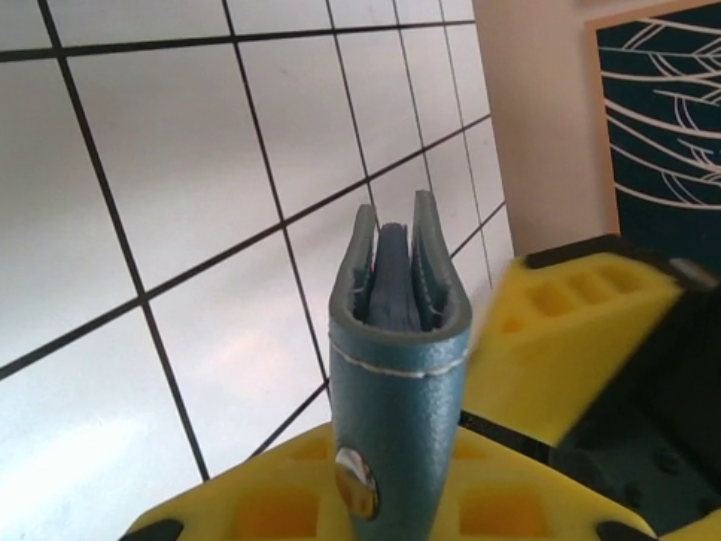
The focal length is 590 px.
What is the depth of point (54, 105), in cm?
21.6
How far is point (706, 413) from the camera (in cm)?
15.5
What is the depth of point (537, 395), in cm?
14.3
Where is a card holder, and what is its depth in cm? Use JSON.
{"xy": [398, 355], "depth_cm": 5.0}
